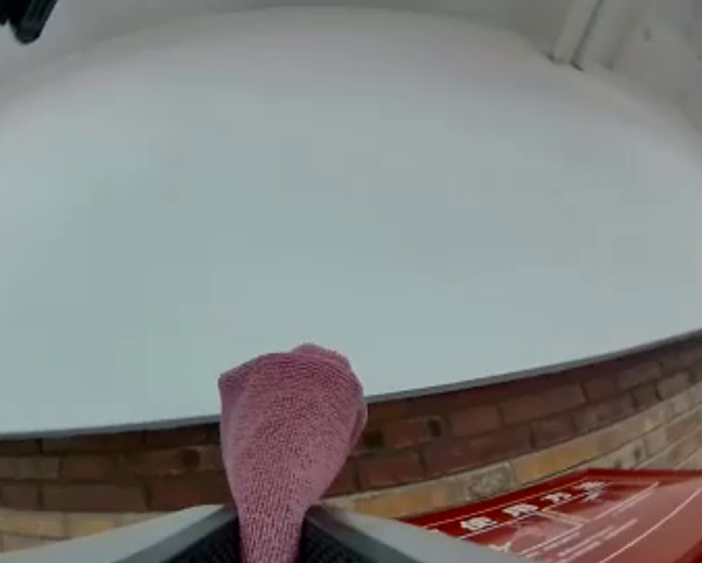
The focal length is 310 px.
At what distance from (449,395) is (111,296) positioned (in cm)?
61.7

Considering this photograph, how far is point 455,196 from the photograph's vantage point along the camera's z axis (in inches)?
24.31

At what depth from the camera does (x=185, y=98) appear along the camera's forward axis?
0.642 m

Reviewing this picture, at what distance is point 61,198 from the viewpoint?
1.473 feet

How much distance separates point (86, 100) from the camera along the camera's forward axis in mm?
600

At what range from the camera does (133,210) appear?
0.469 m

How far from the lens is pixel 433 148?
0.659 meters

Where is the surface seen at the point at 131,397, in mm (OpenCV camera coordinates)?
(-294, 151, 336)

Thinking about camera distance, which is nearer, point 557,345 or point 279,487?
point 279,487

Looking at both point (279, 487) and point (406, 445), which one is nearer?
point (279, 487)

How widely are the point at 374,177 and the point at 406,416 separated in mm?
432

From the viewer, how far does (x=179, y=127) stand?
0.578m

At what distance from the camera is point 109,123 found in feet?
1.851

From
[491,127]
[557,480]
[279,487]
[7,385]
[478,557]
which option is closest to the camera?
[478,557]

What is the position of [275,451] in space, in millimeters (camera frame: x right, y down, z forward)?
(-22, 53, 87)

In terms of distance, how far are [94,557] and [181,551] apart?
0.071 ft

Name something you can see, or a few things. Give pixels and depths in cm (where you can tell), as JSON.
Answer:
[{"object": "box lid", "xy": [613, 522]}, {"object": "cloth", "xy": [285, 431], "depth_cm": 9.1}]

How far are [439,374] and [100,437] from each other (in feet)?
1.958
